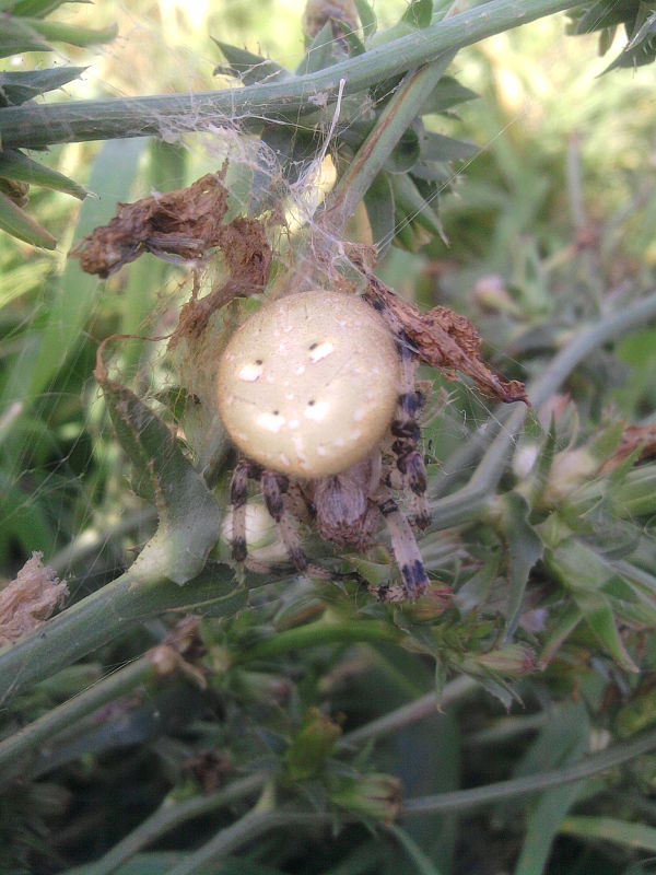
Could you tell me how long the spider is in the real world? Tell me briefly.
Physically, the spider is about 2.2 centimeters in length.
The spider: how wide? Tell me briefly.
From the image, the width of the spider is estimated at 1.3 centimeters.
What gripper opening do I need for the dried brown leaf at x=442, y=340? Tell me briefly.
For the dried brown leaf at x=442, y=340, the width is 0.4 centimeters.
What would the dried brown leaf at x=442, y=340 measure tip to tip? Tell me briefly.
The estimated length of the dried brown leaf at x=442, y=340 is 1.5 centimeters.
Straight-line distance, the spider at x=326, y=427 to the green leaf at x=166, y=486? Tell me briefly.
Going straight from the spider at x=326, y=427 to the green leaf at x=166, y=486 covers 1.3 centimeters.
